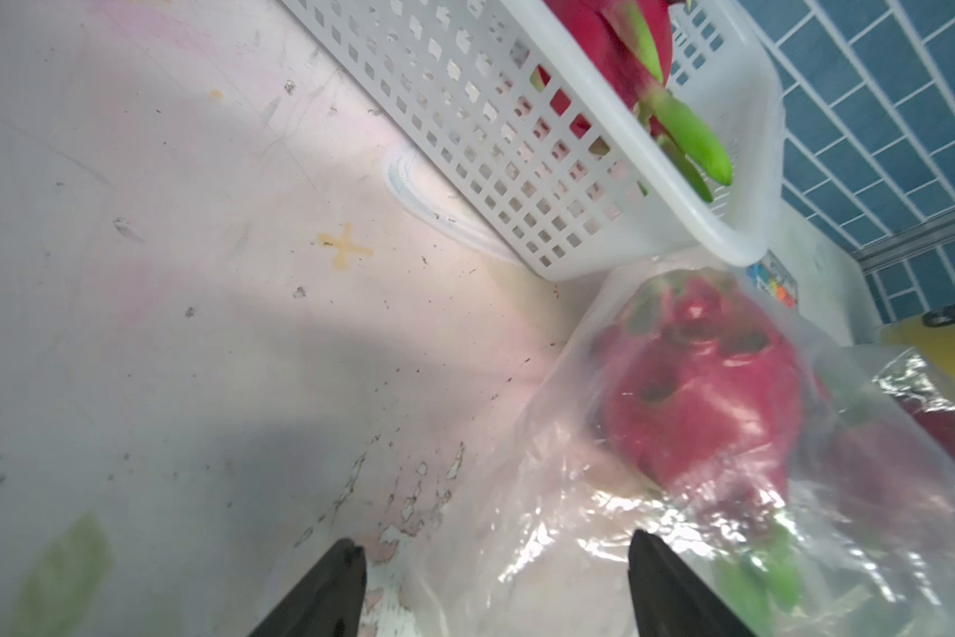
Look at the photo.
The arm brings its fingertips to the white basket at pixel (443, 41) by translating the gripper twenty-three millimetres to the left, one hundred nineteen millimetres up and one hundred thirty-two millimetres forward.
